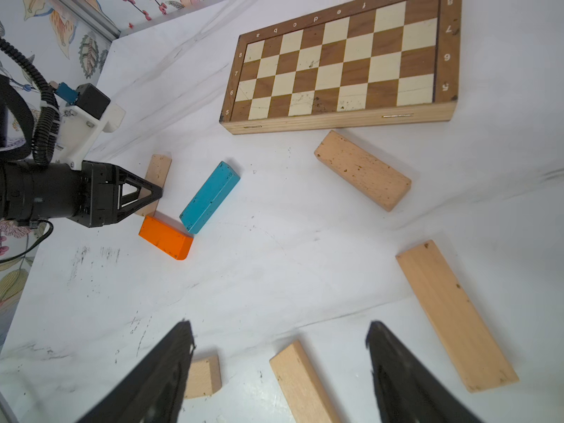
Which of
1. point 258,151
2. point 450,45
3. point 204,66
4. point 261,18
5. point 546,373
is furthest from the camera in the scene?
point 204,66

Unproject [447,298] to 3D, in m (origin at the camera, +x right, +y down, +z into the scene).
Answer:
(0.119, 0.058, 0.174)

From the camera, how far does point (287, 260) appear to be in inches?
9.64

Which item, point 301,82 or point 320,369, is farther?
point 301,82

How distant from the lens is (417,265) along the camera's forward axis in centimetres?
18.6

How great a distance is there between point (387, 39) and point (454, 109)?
86mm

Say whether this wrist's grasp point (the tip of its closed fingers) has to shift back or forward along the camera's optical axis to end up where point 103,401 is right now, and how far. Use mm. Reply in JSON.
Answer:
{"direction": "back", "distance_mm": 35}

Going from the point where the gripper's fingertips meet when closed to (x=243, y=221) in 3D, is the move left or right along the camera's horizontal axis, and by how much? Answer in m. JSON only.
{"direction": "left", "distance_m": 0.045}

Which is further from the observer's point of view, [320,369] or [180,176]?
[180,176]

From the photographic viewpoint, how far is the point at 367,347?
200 millimetres

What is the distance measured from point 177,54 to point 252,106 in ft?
0.839

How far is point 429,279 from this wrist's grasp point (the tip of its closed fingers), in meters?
0.140

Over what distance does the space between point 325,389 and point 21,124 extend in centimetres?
34.2

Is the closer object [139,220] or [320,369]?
[320,369]

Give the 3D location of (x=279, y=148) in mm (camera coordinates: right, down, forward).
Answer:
(-4, -70, 279)

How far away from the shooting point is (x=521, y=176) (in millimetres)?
181

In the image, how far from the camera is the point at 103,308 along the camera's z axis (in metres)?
0.352

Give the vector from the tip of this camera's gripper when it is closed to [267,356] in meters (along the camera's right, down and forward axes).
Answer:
(-0.013, 0.084, 0.137)

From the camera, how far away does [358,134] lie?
0.241 meters

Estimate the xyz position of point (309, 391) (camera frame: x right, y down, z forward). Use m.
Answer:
(0.022, 0.137, 0.199)

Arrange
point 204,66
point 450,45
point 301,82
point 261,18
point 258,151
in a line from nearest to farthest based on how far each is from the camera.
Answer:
point 450,45 → point 301,82 → point 258,151 → point 261,18 → point 204,66

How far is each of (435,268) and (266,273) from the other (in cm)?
15.1

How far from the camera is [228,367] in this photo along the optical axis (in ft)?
0.816

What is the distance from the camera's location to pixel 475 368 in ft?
0.530

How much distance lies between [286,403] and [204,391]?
0.274 ft

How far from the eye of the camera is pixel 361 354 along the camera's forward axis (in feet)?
0.661

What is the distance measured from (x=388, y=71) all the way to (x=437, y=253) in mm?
150
